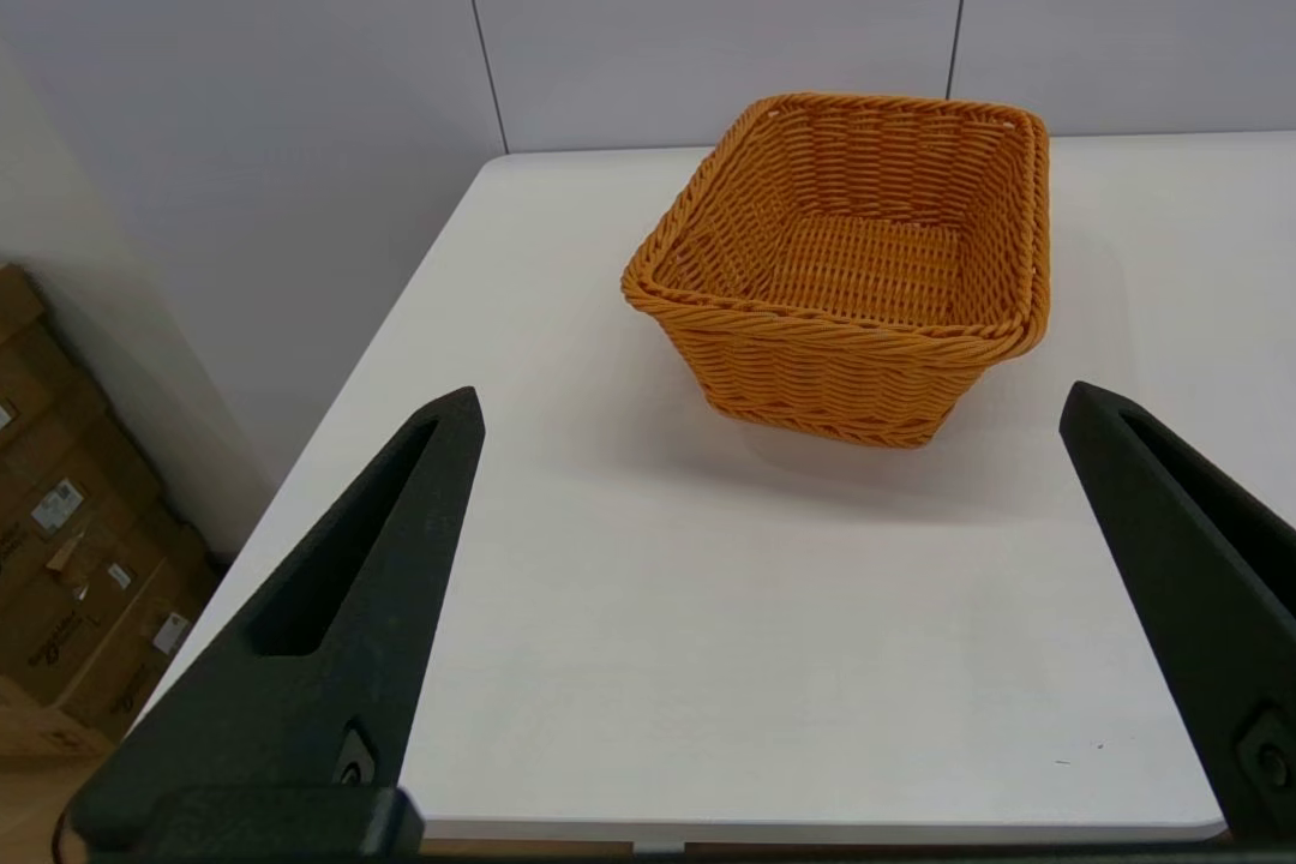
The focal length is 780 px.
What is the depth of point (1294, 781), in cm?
7.3
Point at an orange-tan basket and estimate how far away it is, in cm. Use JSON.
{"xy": [849, 269], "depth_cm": 52.0}
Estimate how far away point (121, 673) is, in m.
1.071
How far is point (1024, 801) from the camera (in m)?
0.265
